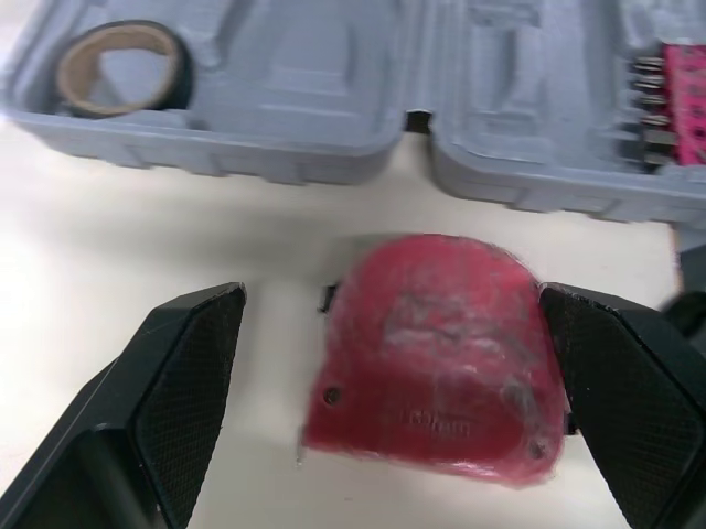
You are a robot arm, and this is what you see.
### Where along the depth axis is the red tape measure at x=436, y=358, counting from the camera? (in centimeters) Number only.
9.3

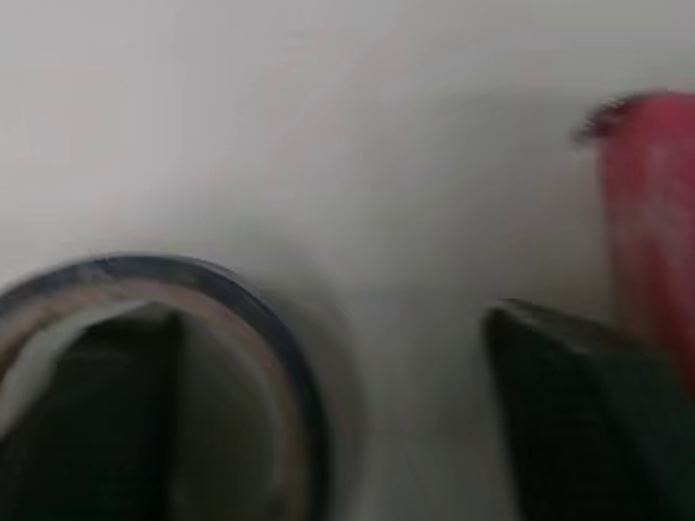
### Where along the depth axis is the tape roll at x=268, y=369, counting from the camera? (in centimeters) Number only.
9.5

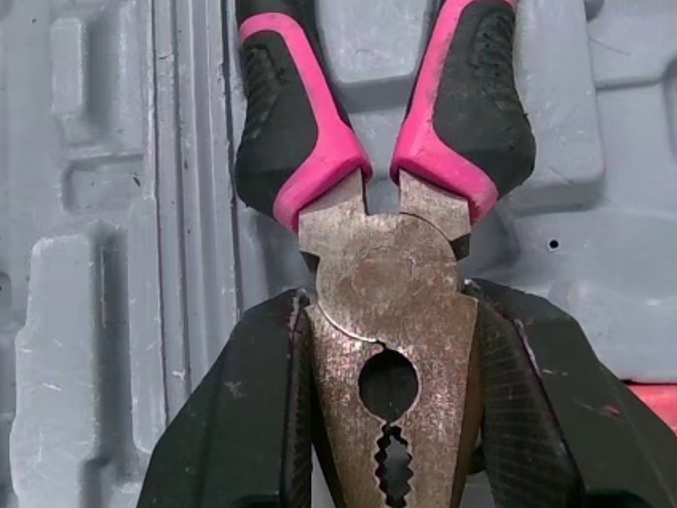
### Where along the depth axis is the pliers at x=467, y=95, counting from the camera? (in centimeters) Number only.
10.5

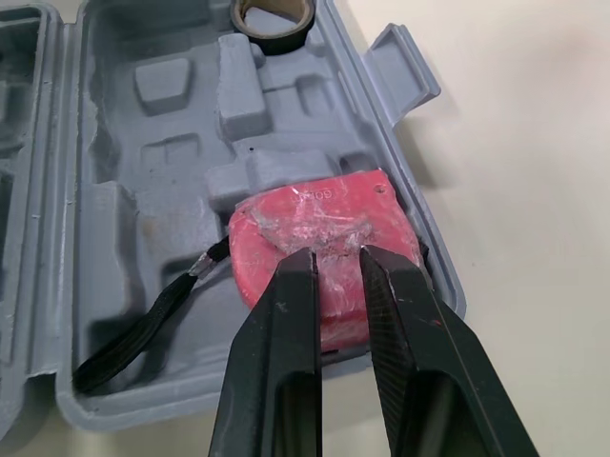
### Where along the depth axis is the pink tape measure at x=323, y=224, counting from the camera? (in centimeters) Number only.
11.5

